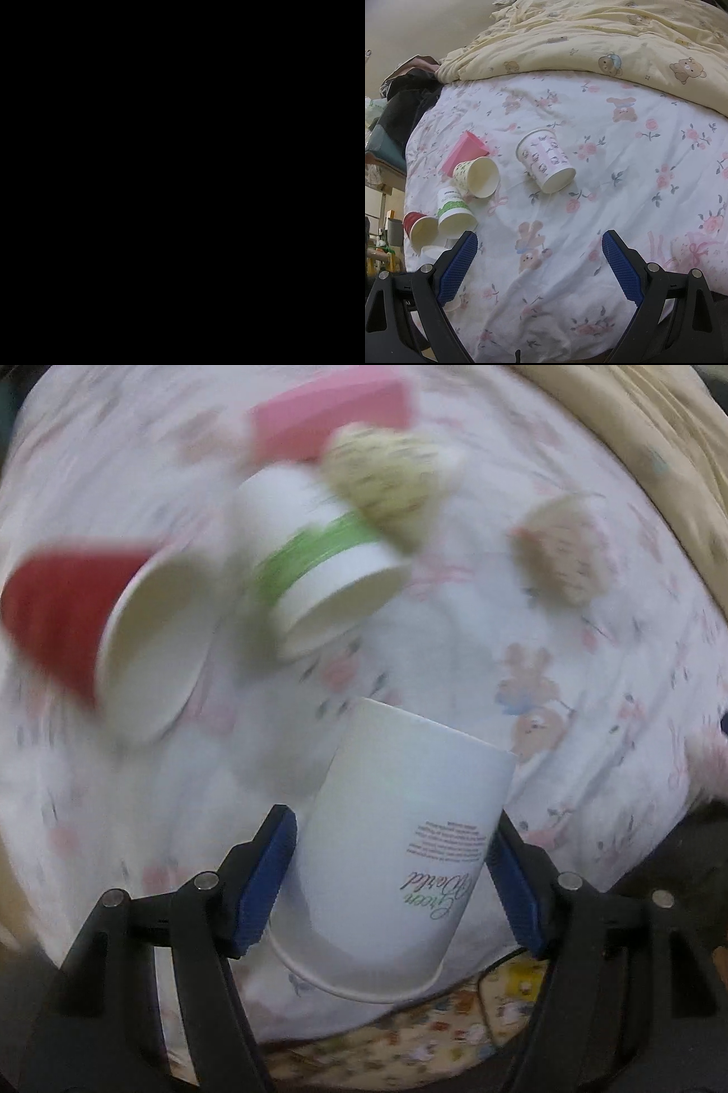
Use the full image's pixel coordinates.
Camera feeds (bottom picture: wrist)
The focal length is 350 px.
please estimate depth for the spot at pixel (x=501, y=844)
9.3 centimeters
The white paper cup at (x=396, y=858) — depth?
8.4 centimeters
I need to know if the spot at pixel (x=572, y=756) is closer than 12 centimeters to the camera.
Nope
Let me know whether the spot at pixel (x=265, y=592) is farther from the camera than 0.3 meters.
Nope
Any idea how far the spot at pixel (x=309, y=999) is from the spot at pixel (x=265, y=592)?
22.9 centimeters
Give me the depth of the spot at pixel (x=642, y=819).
20.5 centimeters
